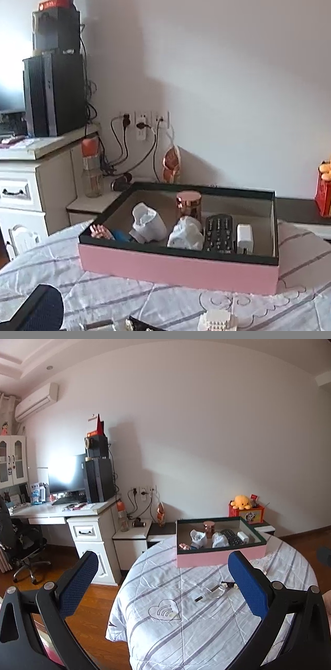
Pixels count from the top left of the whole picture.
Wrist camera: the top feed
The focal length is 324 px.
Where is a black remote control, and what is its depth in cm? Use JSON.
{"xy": [218, 233], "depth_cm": 49.0}
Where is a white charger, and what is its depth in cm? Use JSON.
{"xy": [244, 238], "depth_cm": 46.2}
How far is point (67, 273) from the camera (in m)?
0.44
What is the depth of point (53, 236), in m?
0.54
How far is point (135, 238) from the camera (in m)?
0.51
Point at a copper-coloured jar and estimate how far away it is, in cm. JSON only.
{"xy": [188, 205], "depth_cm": 56.4}
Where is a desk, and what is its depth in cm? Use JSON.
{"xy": [2, 156], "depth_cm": 111.9}
